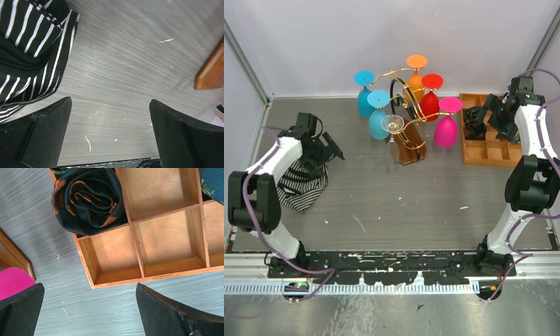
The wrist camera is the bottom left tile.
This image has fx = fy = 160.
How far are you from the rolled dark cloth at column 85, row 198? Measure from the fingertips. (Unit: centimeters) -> The fingertips are 13 cm from the rolled dark cloth at column 85, row 198.
